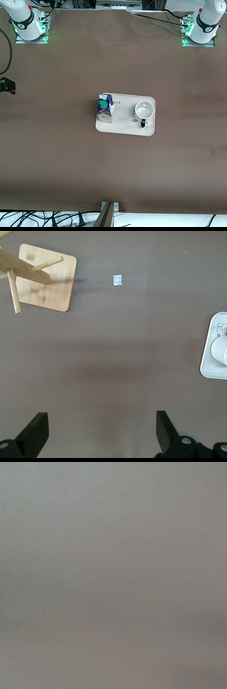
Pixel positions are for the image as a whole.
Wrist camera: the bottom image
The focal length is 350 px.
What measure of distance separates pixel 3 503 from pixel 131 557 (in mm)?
184

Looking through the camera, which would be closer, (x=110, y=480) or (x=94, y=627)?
(x=110, y=480)

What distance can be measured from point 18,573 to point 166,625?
0.712ft

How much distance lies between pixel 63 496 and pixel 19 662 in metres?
0.24

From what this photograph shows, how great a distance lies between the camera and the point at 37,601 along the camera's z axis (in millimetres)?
500

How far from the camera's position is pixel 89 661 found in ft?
1.64

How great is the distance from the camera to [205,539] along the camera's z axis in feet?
1.47

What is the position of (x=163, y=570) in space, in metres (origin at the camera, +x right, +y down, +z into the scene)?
(0.068, -0.006, 0.462)

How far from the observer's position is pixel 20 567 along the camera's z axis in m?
0.50

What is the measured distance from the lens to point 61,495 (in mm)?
475

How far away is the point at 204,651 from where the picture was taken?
1.529 feet

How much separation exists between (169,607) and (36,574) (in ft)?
0.62

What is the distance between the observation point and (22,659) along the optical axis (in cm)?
51.6

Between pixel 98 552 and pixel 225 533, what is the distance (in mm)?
169

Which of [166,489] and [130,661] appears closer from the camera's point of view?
[166,489]

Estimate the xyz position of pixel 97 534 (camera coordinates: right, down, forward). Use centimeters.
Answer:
(-2.0, -5.3, 47.3)

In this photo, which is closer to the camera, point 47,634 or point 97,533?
point 97,533

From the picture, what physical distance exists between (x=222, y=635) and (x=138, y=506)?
0.678 feet

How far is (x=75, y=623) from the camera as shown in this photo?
49.4cm

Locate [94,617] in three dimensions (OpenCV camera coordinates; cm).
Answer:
(-2.6, 6.0, 48.8)

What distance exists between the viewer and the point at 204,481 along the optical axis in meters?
0.44
